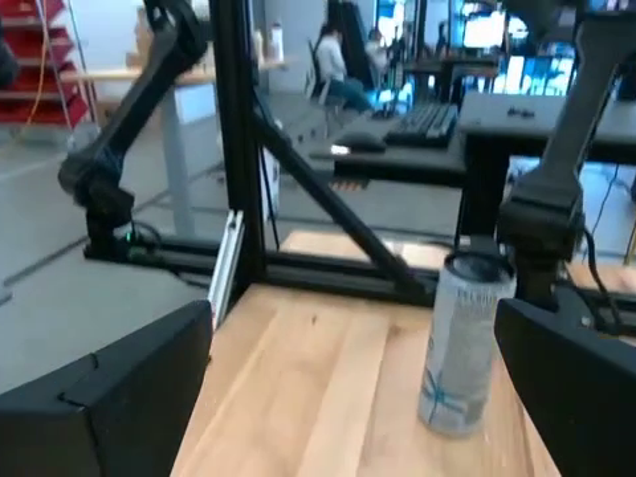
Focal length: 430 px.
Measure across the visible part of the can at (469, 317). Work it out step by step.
Real span ~ 16.1 cm
Edges: (446, 435), (483, 251)
Span in the image = sqrt((483 - 446)**2 + (435 - 251)**2) = 188 px
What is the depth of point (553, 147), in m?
0.471
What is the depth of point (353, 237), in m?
0.533
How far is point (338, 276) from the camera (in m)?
0.594
